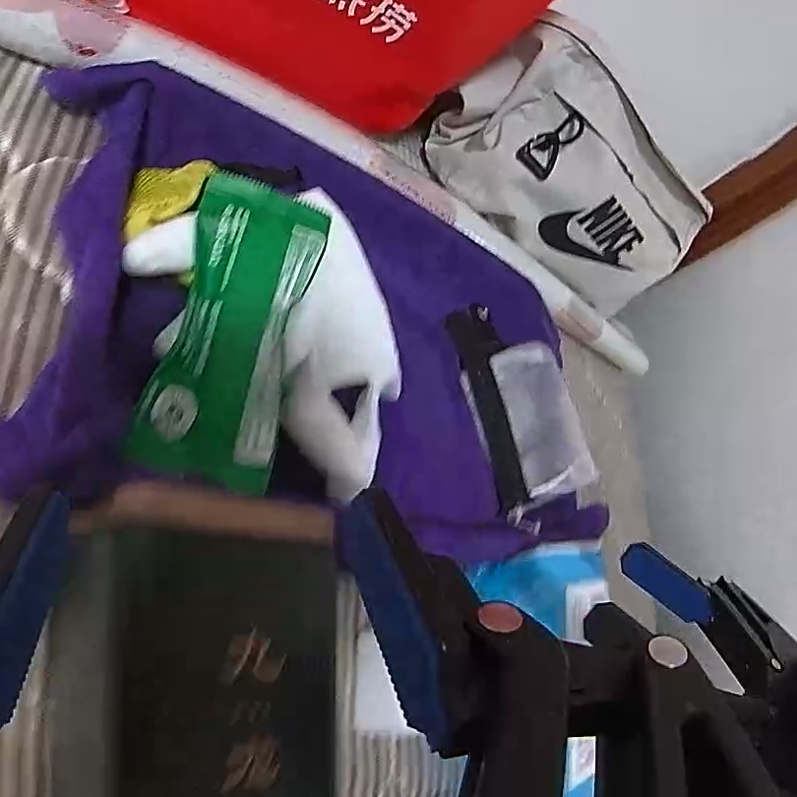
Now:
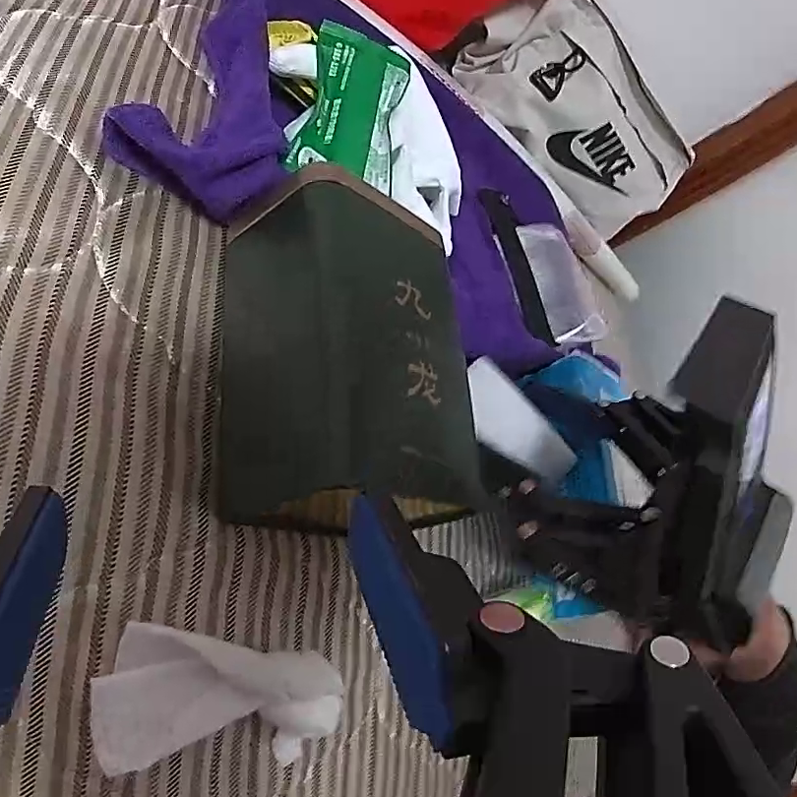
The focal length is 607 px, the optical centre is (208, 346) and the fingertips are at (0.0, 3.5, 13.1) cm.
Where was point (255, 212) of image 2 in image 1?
[83, 515]
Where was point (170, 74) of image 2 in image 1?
[8, 285]
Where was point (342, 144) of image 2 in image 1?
[220, 369]
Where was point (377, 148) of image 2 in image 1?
[265, 374]
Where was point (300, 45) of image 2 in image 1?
[173, 222]
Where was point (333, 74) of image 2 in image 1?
[213, 263]
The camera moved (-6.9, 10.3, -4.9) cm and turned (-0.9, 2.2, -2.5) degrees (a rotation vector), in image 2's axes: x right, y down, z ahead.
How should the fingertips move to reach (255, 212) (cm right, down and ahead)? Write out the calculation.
In image 1: (83, 515)
Lens distortion: small
Without the rotation = (83, 515) rotated by (0.9, -2.2, 2.5) degrees = (52, 500)
Parallax in y = 500 - 212 = 288 px
Pixels from centre = 500 - 346 = 154 px
Depth = (focal length * move down - pixels from centre * move ahead) / parallax = (607 * 10.3 - 154 * (-4.9)) / 288 = (6252.1 - (-754.6)) / 288 = 7006.7 / 288 = 24.3 cm
Right of the camera = (x - centre x) * depth / focal length = (255 - 208) * 24.3 / 607 = 1.9 cm
Down from the camera = (y - centre y) * depth / focal length = (212 - 346) * 24.3 / 607 = -5.4 cm
Offset = (right, down, depth) - fingertips = (1.9, -5.4, 24.3) - (0.0, 3.5, 13.1) = (1.9, -8.9, 11.2) cm
Between the fingers? no
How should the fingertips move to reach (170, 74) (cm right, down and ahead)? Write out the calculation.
In image 1: (8, 285)
Lens distortion: too large to triangulate
Depth by eye ≈ 27.8 cm
Right of the camera ≈ -1.9 cm
Down from the camera ≈ -13.5 cm
Offset = (right, down, depth) - fingertips = (-1.9, -13.5, 27.8) - (0.0, 3.5, 13.1) = (-1.9, -17.0, 14.7) cm
Between the fingers? no
